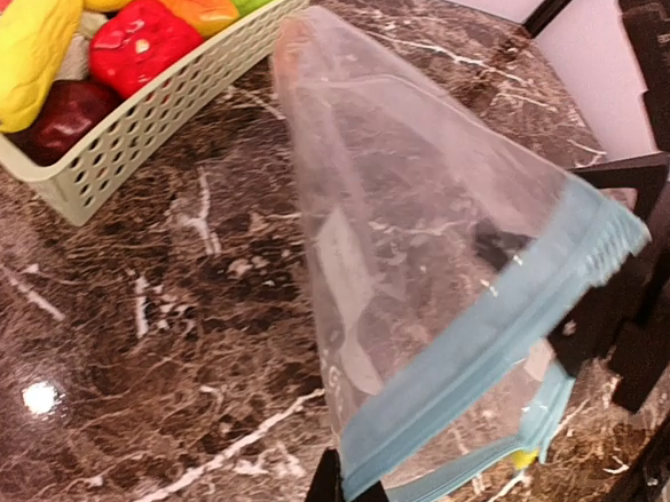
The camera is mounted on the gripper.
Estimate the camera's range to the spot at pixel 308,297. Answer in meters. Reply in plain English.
The depth of the spot at pixel 308,297 is 0.266 meters.
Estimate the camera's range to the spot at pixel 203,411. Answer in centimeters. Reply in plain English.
The spot at pixel 203,411 has a depth from the camera of 21.6 centimeters.
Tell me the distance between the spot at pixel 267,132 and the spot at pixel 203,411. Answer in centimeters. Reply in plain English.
distance from the spot at pixel 267,132 to the spot at pixel 203,411 is roughly 21.5 centimeters
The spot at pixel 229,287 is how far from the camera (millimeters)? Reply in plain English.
The distance between the lens and the spot at pixel 229,287 is 251 millimeters.
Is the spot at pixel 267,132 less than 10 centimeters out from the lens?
No
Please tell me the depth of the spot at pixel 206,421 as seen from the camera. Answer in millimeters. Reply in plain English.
The z-distance from the camera to the spot at pixel 206,421 is 214 millimeters.
